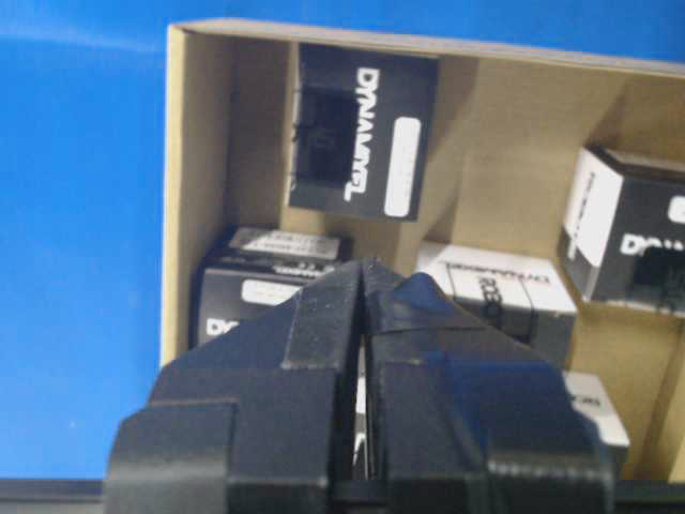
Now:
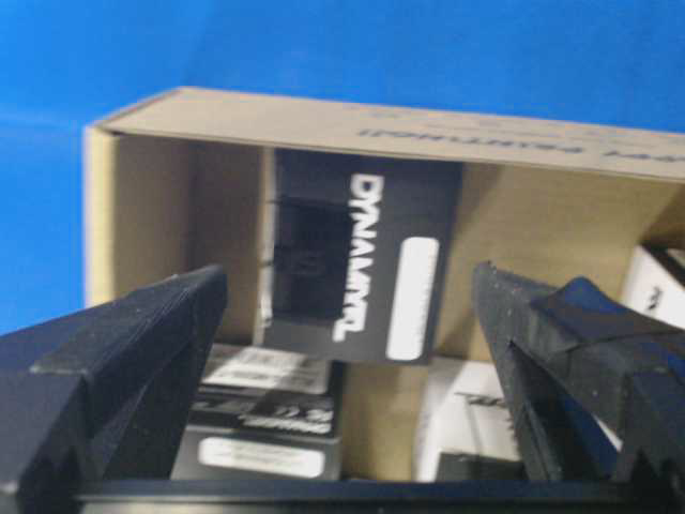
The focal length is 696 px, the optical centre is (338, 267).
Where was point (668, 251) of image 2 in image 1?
[606, 150]
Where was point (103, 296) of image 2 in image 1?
[174, 156]
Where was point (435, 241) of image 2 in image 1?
[418, 121]
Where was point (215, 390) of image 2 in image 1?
[252, 253]
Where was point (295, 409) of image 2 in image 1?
[314, 265]
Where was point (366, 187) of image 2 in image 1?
[367, 78]
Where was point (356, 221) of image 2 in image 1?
[360, 104]
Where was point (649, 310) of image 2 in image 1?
[588, 189]
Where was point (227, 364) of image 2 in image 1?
[259, 239]
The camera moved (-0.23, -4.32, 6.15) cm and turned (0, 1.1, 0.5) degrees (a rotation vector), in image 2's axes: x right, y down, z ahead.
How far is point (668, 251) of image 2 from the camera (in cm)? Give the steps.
Match in image 1: (606, 150)
Lens distortion: small
Without the rotation = (606, 150) rotated by (0, -1.1, -0.5) degrees = (590, 149)
Disparity in y = 149 − 251 = -102 px
Pixels from centre = 149 − 267 = -118 px
Depth = (focal length × move down − pixels from centre × move ahead) / disparity = (696 × (-4.32) − (-118) × 6.15) / (-102) = (-3006.72 − (-725.7)) / (-102) = -2281.02 / (-102) = 22.4 cm
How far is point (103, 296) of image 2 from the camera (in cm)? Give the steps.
Match in image 1: (174, 156)
Lens distortion: small
Without the rotation = (174, 156) rotated by (0, -1.1, -0.5) degrees = (159, 157)
Disparity in y = 157 − 296 = -139 px
Pixels from centre = 157 − 267 = -110 px
Depth = (focal length × move down − pixels from centre × move ahead) / disparity = (696 × (-4.32) − (-110) × 6.15) / (-139) = (-3006.72 − (-676.5)) / (-139) = -2330.22 / (-139) = 16.8 cm
